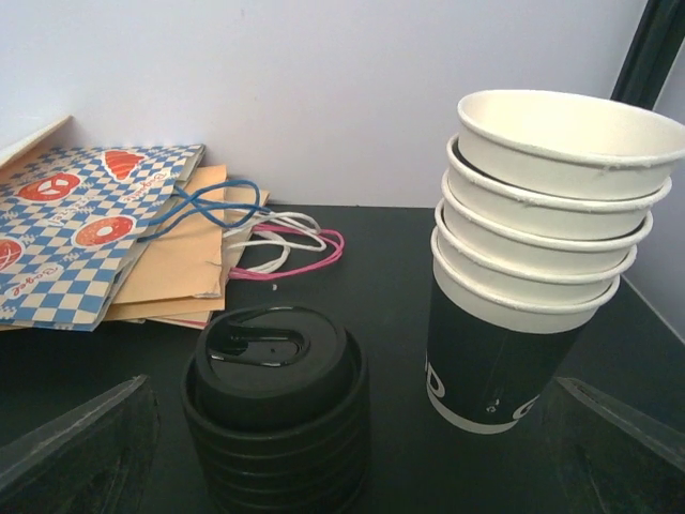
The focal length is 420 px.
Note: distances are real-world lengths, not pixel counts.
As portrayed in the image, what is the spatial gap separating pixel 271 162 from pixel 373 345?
0.269 metres

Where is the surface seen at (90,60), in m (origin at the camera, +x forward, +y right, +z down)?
(0.418, -0.250, -0.200)

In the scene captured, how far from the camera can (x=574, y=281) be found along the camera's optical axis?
0.528ft

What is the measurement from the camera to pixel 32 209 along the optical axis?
0.358 metres

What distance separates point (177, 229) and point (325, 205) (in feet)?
0.666

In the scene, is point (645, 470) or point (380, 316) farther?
point (380, 316)

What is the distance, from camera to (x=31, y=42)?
0.408 metres

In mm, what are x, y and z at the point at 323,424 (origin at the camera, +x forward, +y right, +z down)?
(170, -6, 68)

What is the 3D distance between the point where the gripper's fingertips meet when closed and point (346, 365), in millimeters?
93

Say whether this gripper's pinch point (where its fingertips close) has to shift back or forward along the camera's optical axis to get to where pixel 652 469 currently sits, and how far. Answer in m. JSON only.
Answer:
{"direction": "back", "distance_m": 0.029}

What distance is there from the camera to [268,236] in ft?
1.336

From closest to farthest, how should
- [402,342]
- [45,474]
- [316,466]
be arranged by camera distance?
[45,474] < [316,466] < [402,342]

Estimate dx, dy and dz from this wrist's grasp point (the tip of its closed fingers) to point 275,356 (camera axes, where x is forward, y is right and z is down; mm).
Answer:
(97, -32, 12)

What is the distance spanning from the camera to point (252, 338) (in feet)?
0.665

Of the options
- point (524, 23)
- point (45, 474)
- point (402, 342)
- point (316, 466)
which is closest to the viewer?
point (45, 474)

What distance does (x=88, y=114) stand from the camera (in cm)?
44.8

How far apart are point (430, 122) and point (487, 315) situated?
0.320 m

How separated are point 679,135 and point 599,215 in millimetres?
52

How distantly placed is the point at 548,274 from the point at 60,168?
45.8cm

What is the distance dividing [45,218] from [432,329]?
0.323m

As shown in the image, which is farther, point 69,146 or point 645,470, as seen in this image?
point 69,146

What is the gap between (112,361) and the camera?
28.1cm

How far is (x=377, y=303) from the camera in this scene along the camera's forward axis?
338 mm

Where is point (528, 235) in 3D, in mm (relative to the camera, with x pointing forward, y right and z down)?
(155, 71, -9)

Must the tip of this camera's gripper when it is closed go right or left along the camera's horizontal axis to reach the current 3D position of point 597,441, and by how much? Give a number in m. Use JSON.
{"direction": "right", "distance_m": 0.048}

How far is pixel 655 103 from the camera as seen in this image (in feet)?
1.359

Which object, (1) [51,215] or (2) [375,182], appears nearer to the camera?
(1) [51,215]
